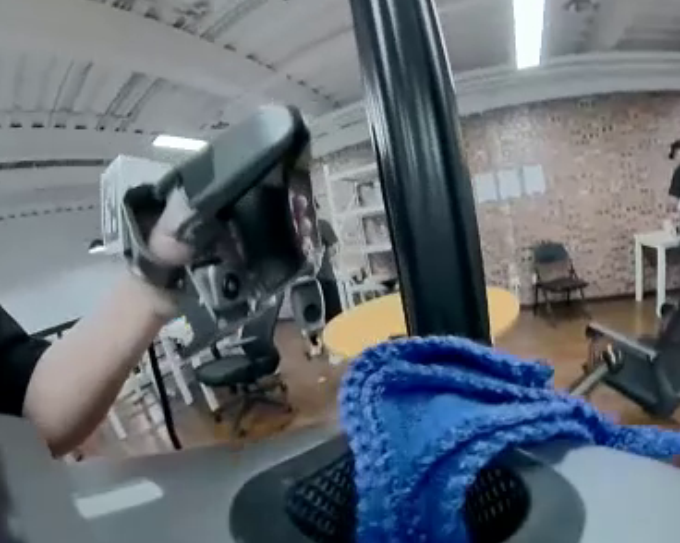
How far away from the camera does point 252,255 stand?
0.200 metres

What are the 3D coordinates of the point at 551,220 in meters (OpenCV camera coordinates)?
(2.192, -0.558, 2.345)

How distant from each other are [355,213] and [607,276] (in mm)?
2875

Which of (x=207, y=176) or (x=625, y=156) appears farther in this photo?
(x=625, y=156)

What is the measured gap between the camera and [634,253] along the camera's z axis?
1.877 metres

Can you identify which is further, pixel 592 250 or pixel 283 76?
pixel 283 76

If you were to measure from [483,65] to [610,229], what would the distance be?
2362 mm

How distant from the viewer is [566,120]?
205.3 centimetres

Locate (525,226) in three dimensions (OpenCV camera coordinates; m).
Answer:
(1.955, -0.502, 2.507)

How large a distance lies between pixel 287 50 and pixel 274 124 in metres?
2.997

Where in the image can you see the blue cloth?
[449, 425]

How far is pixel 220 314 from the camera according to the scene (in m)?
0.187

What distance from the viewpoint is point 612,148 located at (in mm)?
1835

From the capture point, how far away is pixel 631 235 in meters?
1.875

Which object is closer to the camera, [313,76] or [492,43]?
[492,43]

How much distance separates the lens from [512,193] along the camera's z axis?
8.258 ft

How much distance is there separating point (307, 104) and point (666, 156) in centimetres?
411.0

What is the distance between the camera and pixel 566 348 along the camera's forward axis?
1.658 m
